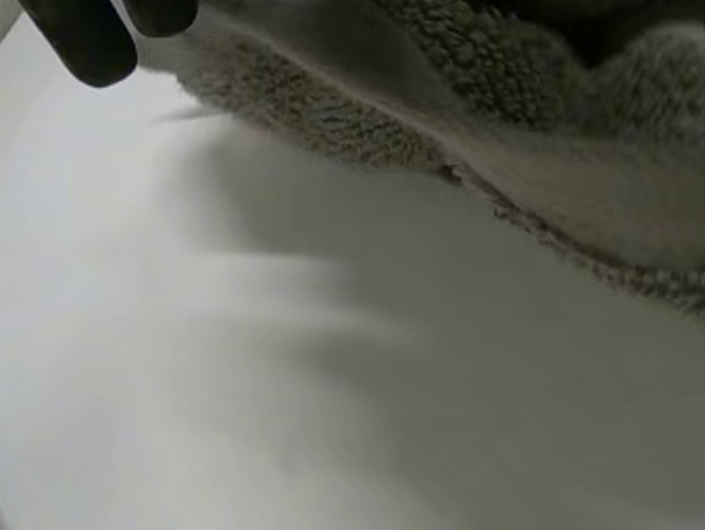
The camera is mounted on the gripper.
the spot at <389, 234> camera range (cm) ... 22.4
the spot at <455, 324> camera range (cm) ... 19.2
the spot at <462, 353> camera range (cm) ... 18.7
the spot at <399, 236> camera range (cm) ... 22.1
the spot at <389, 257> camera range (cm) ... 22.0
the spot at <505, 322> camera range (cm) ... 18.3
